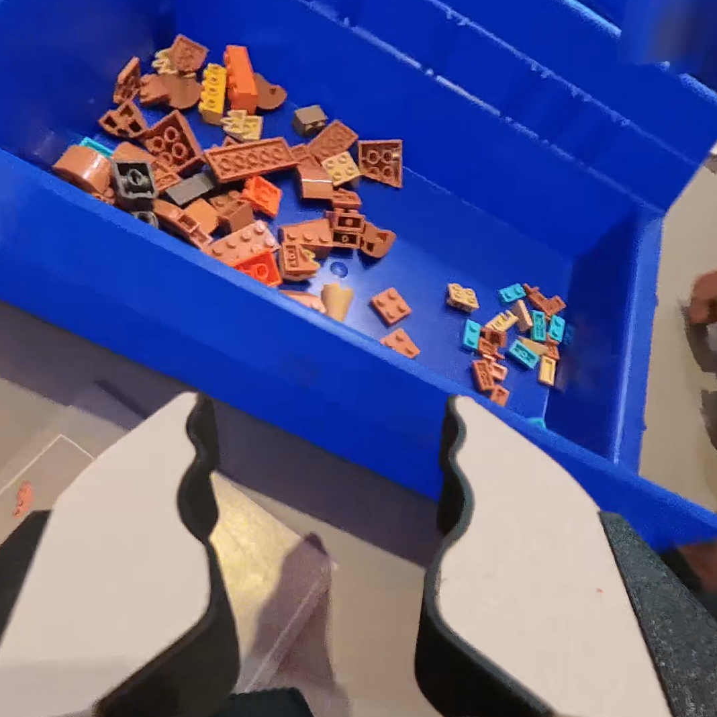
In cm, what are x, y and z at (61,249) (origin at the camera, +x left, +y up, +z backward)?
(8.7, 2.9, -16.2)

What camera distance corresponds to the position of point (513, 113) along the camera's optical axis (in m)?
0.306

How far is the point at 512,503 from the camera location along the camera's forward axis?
0.295ft

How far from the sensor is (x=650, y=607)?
71 mm

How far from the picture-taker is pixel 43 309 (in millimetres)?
208

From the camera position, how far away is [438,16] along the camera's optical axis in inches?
11.37

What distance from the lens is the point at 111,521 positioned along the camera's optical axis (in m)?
0.081

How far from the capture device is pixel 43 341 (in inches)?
8.58

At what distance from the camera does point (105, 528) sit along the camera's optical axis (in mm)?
80

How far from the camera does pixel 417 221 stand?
12.73 inches

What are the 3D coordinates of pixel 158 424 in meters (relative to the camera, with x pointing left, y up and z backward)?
(0.041, -0.015, -0.109)

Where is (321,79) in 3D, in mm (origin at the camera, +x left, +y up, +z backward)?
(21, 144, -322)
